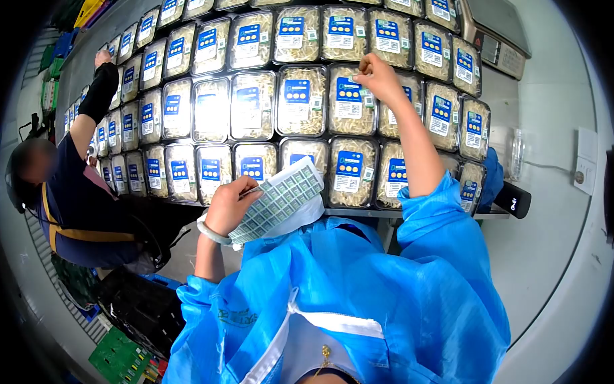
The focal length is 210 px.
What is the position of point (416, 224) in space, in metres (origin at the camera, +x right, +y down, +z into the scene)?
(0.185, 0.054, 0.311)

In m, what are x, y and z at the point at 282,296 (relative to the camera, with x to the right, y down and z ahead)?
(-0.026, 0.109, 0.194)

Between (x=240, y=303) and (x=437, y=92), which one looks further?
(x=437, y=92)

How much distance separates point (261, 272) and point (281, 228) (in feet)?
0.724

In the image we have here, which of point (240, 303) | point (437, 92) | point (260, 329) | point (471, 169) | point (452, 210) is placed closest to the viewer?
point (260, 329)

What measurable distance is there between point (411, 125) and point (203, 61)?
54.6 centimetres

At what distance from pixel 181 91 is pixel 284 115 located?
12.61 inches

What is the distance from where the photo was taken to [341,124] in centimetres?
46.9

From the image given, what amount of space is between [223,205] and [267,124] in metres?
0.245

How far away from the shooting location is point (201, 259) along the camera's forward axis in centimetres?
31.7

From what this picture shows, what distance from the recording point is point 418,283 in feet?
0.586

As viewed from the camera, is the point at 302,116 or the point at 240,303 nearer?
the point at 240,303

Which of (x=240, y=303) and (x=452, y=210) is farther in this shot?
(x=452, y=210)

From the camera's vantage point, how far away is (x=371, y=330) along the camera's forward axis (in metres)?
0.135

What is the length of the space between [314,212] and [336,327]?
0.345 m

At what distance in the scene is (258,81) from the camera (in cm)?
44.5

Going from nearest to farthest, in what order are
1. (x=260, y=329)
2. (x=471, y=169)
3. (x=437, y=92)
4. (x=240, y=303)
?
(x=260, y=329) < (x=240, y=303) < (x=437, y=92) < (x=471, y=169)

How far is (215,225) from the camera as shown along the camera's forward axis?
1.058 feet

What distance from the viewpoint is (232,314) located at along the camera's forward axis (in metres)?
0.218

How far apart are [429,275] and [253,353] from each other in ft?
0.629

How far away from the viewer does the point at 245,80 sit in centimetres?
44.6

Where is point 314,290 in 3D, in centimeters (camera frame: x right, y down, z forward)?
(0.9, 11.1, 21.3)

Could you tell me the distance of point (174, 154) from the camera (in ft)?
1.683
